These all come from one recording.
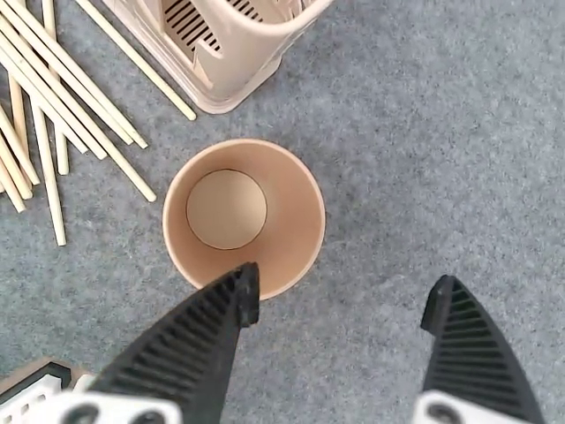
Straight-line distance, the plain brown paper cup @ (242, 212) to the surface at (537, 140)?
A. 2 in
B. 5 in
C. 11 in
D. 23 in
C

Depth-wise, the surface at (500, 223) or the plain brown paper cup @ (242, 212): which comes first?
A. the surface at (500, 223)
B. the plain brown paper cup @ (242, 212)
B

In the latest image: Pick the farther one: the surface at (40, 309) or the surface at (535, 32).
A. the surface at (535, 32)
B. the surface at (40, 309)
A

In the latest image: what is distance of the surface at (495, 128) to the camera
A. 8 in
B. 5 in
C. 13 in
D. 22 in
C

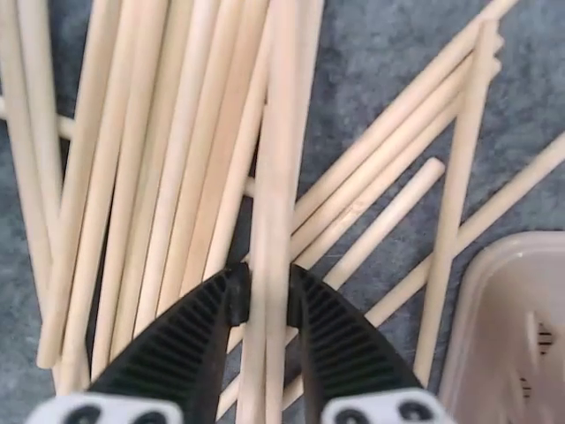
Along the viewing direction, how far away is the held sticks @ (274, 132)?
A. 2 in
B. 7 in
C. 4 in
C

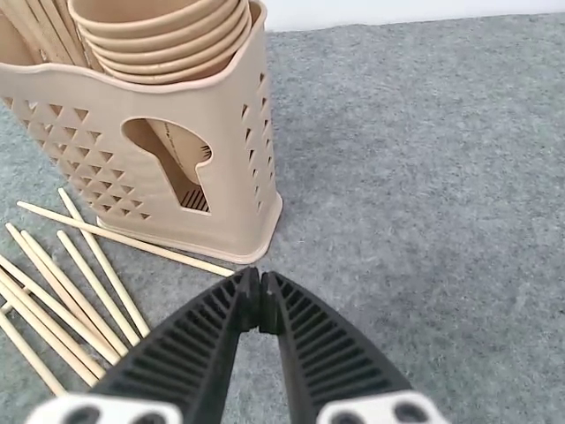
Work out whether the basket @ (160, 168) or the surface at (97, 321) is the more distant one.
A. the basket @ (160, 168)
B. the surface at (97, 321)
B

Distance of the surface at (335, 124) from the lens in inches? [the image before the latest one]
4 in

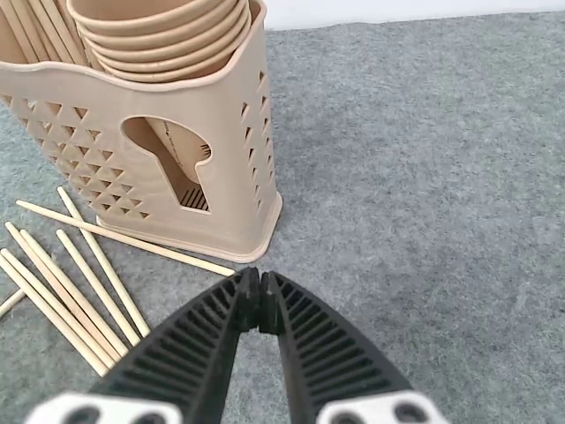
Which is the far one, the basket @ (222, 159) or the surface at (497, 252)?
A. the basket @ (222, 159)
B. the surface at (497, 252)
B

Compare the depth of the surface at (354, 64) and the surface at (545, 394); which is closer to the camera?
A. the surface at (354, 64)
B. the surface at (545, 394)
B

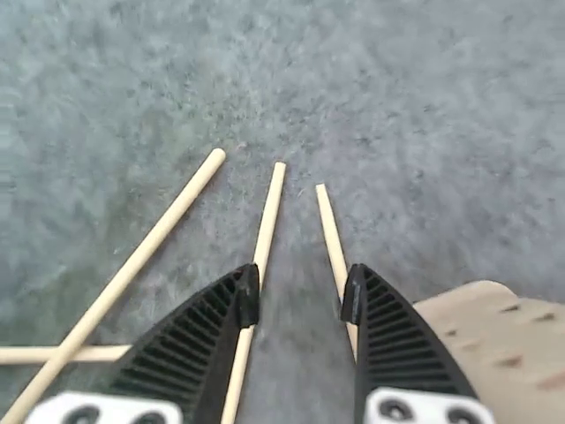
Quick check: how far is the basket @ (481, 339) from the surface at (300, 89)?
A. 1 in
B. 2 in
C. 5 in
C

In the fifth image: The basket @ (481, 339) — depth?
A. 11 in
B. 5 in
B

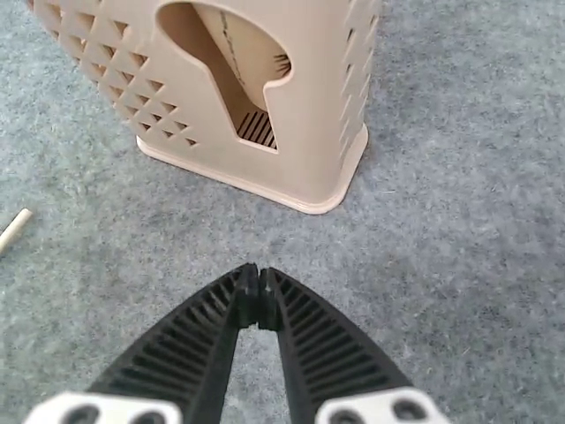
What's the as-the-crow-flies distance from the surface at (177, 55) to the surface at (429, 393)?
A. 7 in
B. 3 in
A

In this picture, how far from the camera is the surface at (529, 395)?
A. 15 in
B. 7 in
B

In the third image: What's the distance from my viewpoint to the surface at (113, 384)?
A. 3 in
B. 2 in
A

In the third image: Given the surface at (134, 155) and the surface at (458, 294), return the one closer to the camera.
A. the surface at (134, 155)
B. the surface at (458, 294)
A

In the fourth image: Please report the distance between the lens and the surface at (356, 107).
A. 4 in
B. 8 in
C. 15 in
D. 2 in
C

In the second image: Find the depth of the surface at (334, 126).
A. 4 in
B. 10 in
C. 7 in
A

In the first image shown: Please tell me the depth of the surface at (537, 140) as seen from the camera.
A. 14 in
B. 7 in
A

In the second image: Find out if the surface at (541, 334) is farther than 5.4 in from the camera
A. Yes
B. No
B

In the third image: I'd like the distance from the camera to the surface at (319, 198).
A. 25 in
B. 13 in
B

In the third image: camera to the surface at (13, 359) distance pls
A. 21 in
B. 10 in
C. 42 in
B

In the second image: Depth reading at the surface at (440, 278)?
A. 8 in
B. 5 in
B

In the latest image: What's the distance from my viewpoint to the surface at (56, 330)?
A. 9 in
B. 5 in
A

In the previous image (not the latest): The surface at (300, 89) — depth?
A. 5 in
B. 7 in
B

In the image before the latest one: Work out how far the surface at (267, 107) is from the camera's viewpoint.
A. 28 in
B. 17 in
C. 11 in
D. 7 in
D

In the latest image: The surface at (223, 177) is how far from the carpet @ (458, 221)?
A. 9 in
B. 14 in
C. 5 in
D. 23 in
C

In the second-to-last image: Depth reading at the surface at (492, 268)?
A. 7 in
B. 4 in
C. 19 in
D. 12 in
A

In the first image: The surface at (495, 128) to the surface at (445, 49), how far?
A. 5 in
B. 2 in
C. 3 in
C

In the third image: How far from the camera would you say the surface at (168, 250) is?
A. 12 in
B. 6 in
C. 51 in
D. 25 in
A

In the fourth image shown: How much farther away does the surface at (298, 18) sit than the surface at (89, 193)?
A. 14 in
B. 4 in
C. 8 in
C

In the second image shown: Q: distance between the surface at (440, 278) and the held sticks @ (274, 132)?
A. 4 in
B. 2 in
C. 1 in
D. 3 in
D

